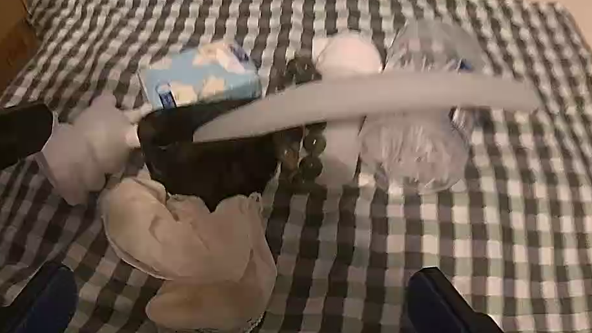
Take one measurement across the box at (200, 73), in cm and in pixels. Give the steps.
True size ≈ 7.7 cm
Edge pixels: (141, 80), (254, 68)
Size in pixels = √((254 − 141)² + (80 − 68)²) = 114 px
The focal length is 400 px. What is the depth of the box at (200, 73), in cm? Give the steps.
Distance from the camera = focal length × true size / size in pixels = 400 × 7.7 / 114 = 27.0 cm
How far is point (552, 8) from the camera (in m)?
0.272
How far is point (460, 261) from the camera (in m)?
0.178
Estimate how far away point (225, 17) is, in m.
0.328
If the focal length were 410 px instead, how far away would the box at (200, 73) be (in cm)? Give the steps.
Distance from the camera = focal length × true size / size in pixels = 410 × 7.7 / 114 = 27.7 cm
